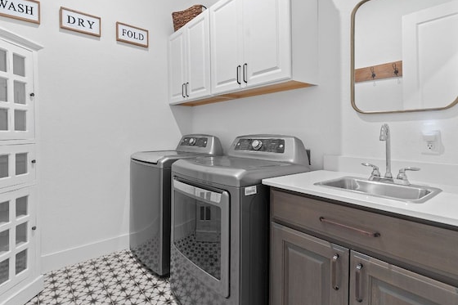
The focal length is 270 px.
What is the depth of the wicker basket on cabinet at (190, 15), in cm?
264.0
